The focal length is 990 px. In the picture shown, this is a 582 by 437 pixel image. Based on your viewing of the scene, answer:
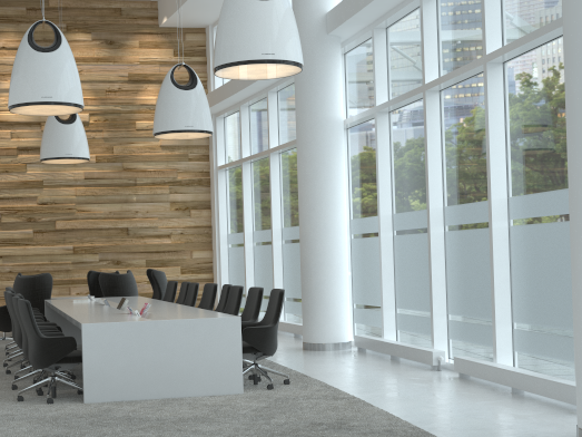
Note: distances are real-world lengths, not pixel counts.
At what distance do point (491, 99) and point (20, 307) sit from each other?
4969mm

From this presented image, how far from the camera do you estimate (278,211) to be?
1751 cm

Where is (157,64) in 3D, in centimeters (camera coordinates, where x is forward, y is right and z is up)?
(2049, -278, 321)

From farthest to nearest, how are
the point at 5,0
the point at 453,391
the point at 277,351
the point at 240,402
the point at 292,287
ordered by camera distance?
the point at 5,0 > the point at 292,287 > the point at 277,351 > the point at 453,391 > the point at 240,402

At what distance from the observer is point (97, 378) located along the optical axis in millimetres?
8857

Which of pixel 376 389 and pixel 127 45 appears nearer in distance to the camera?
pixel 376 389

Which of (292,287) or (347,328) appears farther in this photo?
(292,287)

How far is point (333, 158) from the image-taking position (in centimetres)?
1358

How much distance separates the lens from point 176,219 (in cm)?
2049

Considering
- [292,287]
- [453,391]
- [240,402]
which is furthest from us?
[292,287]

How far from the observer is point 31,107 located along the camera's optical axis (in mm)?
11112

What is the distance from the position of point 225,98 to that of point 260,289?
8.75 metres

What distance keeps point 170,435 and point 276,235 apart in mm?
10458

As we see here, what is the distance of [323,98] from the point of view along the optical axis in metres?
13.6

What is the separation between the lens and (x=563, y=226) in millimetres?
8856

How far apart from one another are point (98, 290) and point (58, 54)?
812 centimetres

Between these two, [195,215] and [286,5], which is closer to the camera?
[286,5]

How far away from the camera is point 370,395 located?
9.11m

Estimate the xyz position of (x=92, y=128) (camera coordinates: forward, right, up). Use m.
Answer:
(20.10, -4.08, 1.85)

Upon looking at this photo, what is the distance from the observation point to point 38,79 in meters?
11.0

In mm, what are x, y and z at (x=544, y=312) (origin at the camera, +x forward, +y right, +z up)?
(9219, 2294, -860)

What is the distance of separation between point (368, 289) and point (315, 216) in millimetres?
1289

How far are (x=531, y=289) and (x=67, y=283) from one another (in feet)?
40.6
